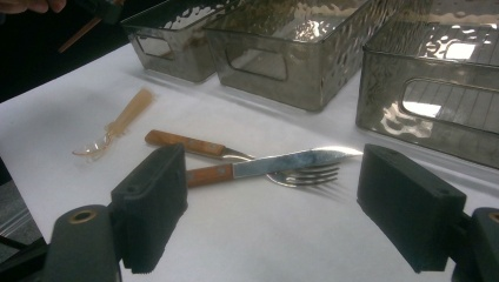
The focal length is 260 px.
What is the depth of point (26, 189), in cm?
26.2
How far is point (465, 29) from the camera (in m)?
0.334
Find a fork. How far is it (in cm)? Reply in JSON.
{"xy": [311, 176], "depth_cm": 20.8}
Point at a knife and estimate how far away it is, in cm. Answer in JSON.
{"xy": [323, 155], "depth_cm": 22.0}
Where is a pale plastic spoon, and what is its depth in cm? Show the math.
Location: (140, 101)
Endpoints: (82, 156), (151, 93)
Size in the image = sqrt((151 - 82)^2 + (156 - 93)^2) = 93 px
Real size ≈ 11.3 cm
Distance = focal length * real size / size in the image = 260 * 11.3 / 93 = 31.6 cm
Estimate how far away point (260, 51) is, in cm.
27.6
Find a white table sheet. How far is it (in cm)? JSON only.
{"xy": [263, 232], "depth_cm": 18.3}
